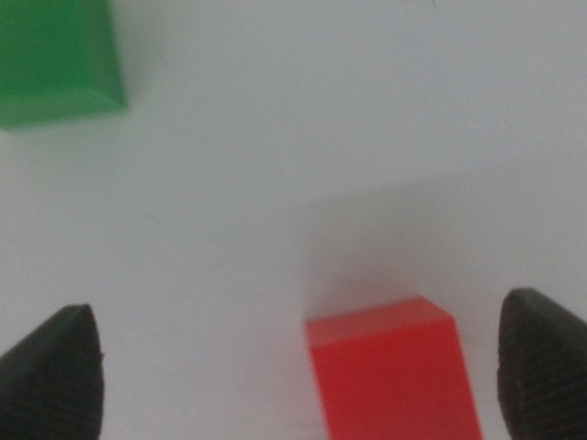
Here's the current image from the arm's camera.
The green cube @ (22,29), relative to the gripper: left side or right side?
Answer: left
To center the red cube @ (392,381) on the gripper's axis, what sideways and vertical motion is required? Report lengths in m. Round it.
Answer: right by 0.03 meters; down by 0.06 meters
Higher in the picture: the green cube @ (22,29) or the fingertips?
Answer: the green cube @ (22,29)
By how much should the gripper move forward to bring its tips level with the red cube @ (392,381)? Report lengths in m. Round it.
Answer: 0.07 meters
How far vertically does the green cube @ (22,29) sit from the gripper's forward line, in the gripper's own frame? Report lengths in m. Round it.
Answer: up by 0.04 meters
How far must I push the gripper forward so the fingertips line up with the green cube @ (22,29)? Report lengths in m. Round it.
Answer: 0.12 meters
